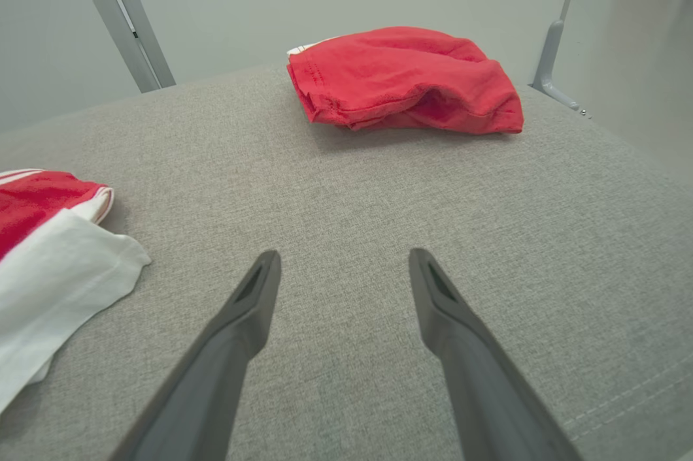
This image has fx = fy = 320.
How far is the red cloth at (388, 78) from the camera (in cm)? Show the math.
True span ≈ 16.2 cm
Edges: (289, 74), (511, 83)
Span in the image = √((511 - 289)² + (83 - 74)²) = 222 px
Depth = focal length · true span / span in the image = 320 · 16.2 / 222 = 23.4 cm
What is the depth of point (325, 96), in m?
0.213
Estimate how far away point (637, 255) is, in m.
0.170
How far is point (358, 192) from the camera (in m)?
0.208
